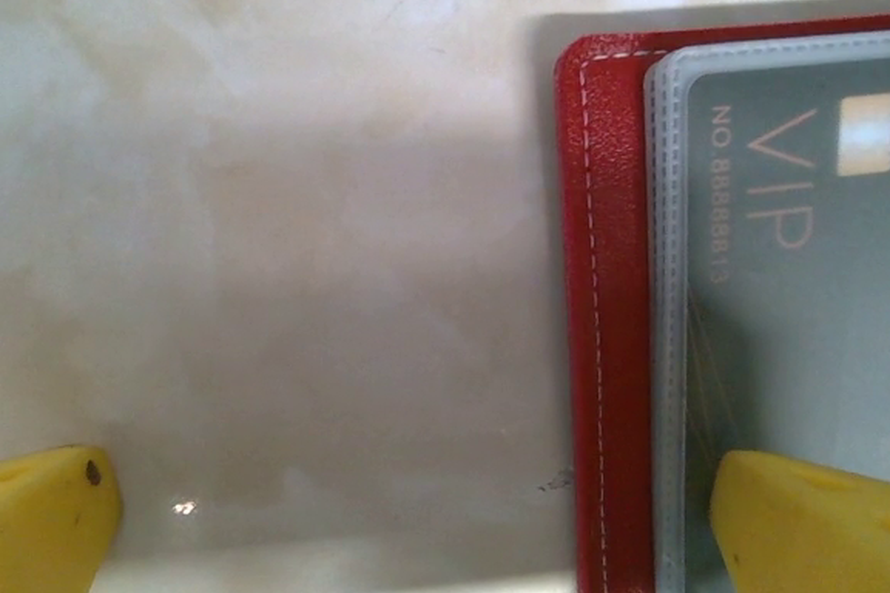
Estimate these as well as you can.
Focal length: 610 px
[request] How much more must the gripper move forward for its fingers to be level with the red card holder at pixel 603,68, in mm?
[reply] About 20mm
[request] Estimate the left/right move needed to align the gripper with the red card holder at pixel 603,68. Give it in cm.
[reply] 2.7cm right
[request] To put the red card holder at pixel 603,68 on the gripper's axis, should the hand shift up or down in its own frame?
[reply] Up
